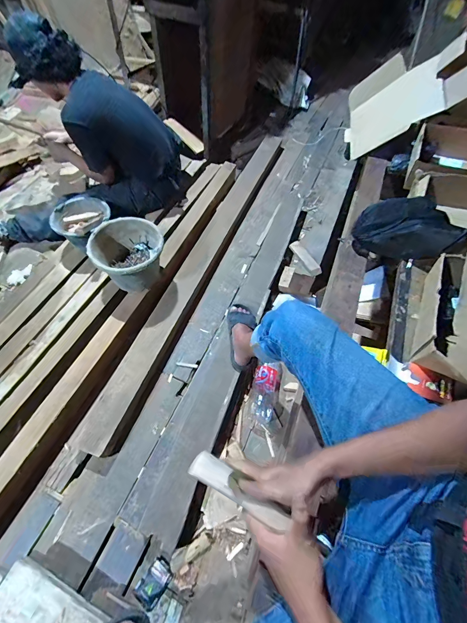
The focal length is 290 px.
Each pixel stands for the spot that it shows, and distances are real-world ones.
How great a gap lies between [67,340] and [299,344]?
96.8cm

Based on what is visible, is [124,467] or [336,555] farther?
[124,467]

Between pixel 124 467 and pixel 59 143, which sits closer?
pixel 124 467

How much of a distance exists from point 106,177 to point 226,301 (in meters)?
0.79

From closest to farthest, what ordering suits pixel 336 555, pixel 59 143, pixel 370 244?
pixel 336 555, pixel 370 244, pixel 59 143

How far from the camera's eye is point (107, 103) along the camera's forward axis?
1.20 m

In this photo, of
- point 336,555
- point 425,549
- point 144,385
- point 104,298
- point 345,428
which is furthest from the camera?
point 104,298

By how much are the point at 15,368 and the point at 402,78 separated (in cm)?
176.6

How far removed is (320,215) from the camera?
1.54 meters

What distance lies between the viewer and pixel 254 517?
436 millimetres

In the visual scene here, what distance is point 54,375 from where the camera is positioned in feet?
3.66

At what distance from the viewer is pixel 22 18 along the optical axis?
982 mm

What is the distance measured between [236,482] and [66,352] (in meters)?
0.96

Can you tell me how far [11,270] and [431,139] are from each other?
188.4 centimetres

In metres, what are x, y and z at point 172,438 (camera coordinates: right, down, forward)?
(-0.210, 0.436, 1.009)

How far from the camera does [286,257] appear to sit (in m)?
1.43

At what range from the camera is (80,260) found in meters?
1.28

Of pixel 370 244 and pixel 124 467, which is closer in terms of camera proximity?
pixel 370 244

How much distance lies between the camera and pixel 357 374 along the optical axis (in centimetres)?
52.5

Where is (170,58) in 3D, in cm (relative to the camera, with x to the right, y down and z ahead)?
(-34.2, -137.3, 157.0)

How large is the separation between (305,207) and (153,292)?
3.295ft

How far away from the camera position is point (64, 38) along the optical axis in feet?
3.48

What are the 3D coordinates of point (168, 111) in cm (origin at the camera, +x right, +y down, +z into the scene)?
(-41.4, -127.9, 185.7)
